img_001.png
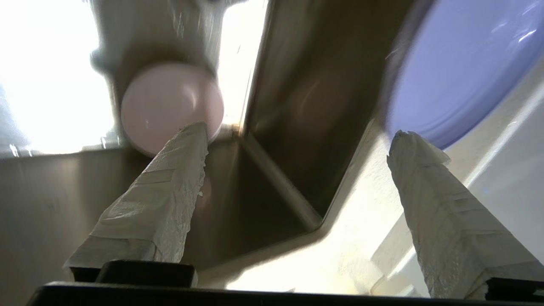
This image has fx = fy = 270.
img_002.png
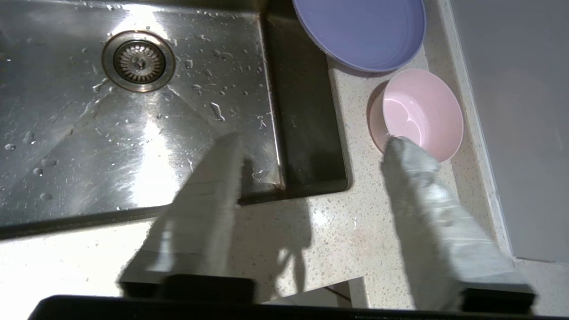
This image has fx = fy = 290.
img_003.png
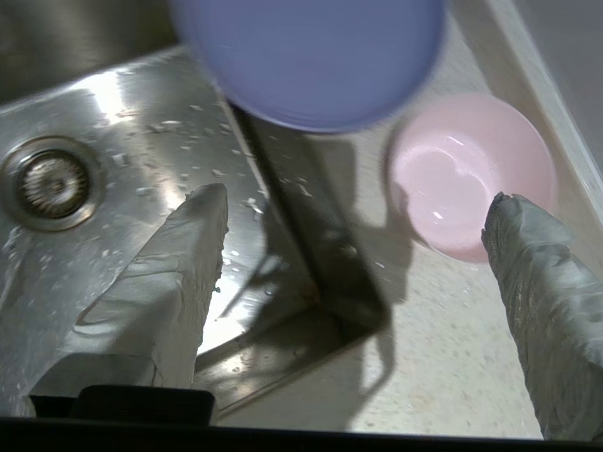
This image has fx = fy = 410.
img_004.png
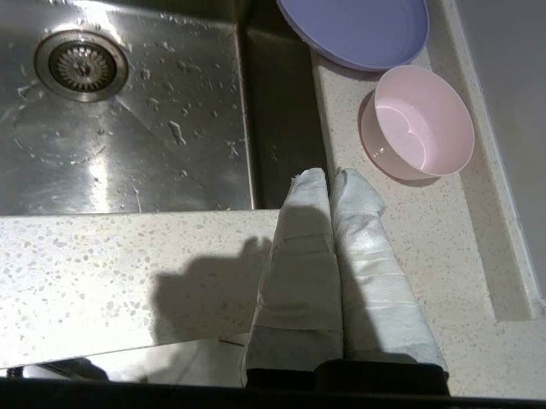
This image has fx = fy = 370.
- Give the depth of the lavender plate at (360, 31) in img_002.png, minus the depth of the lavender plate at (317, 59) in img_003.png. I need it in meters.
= 0.070
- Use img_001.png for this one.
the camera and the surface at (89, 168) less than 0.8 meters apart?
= yes
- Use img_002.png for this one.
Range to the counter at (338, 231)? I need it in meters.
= 0.328
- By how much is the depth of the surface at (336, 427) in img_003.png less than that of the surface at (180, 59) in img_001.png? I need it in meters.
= 0.053
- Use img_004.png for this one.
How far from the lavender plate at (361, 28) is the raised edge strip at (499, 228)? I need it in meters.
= 0.263
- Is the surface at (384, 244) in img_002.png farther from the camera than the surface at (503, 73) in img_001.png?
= yes
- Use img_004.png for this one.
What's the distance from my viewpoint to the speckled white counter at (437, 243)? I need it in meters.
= 0.367
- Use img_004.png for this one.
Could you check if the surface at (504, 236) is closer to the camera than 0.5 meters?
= yes
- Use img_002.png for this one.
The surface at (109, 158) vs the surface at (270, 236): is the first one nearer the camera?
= no
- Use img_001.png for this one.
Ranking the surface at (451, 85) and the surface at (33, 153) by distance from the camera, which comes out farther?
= surface at (33, 153)
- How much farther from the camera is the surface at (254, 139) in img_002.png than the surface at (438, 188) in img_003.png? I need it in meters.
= 0.230
